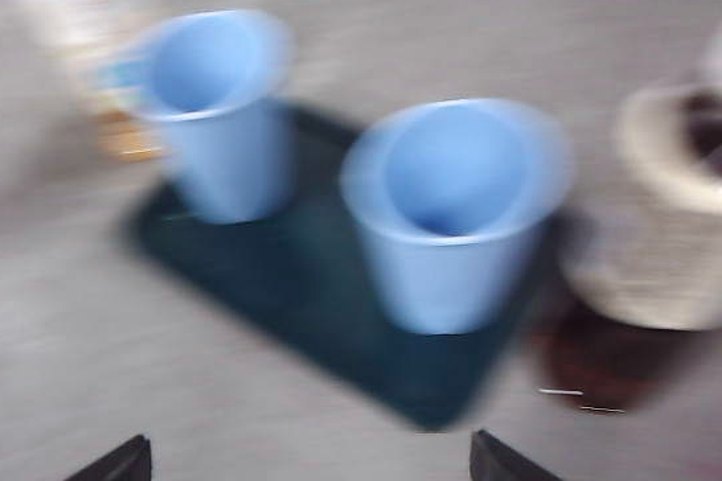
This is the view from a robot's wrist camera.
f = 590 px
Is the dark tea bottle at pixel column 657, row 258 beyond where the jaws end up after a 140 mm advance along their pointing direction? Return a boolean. False
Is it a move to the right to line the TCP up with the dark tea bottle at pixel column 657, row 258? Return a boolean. True
